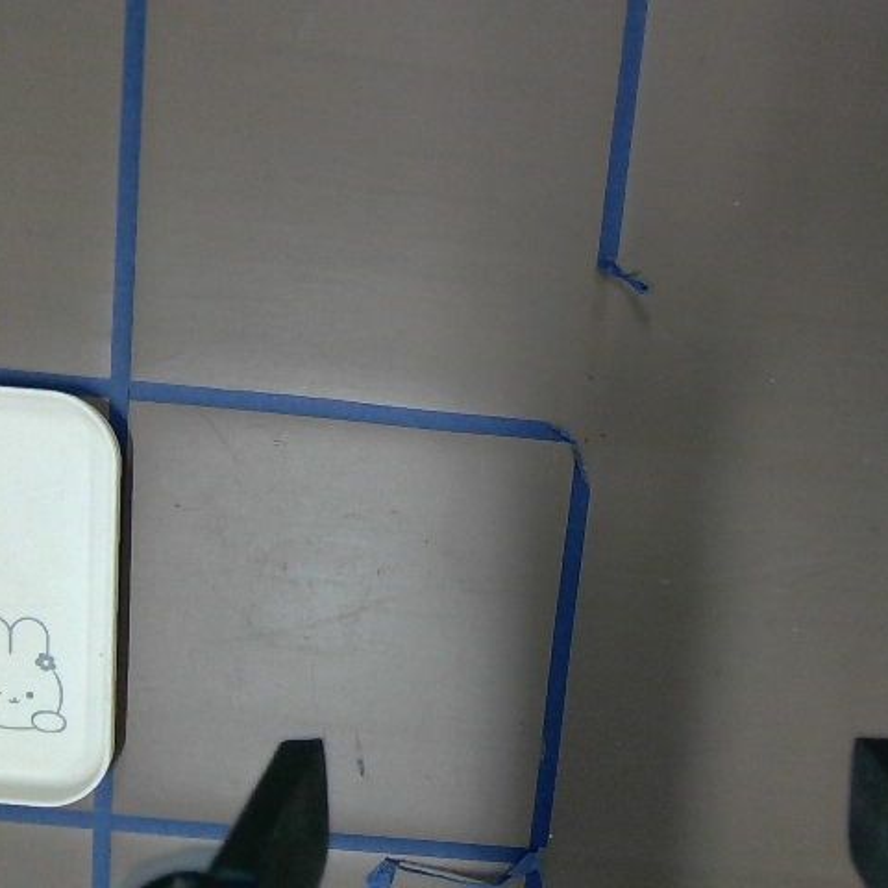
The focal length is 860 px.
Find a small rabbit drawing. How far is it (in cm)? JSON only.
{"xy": [10, 679], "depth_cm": 45.8}
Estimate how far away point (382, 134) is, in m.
0.425
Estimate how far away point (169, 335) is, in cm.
43.6
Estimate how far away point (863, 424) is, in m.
0.453
